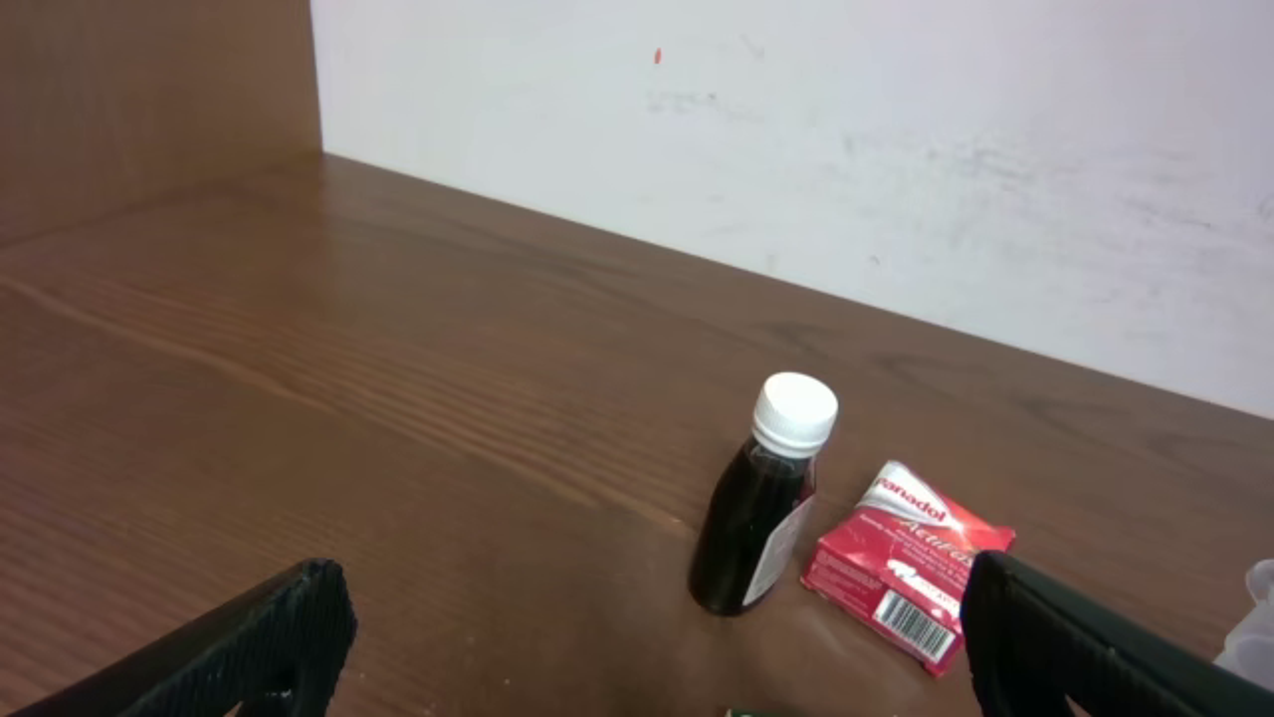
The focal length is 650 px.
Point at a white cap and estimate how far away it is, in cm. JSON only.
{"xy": [793, 417], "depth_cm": 23.9}
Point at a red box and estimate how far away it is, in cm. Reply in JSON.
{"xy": [890, 564], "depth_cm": 28.6}
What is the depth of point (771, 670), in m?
0.27
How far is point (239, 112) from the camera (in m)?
0.58
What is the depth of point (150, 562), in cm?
26.7
